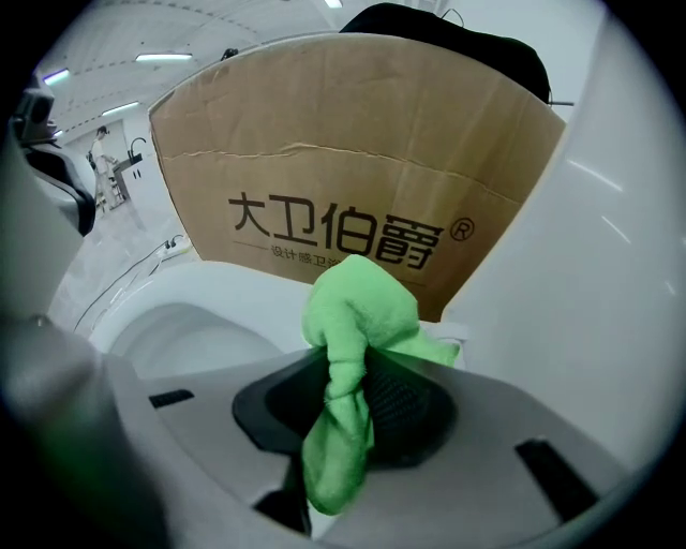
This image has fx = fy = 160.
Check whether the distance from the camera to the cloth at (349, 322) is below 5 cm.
No.

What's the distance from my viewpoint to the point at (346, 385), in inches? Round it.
About 3 in from the camera.

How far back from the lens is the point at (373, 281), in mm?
Close to 109 mm.

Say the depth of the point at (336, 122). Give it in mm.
Estimated at 134 mm.

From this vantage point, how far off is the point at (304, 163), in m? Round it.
The camera is 0.17 m from the point at (304, 163).

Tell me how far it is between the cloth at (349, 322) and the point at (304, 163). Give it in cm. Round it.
About 19 cm.

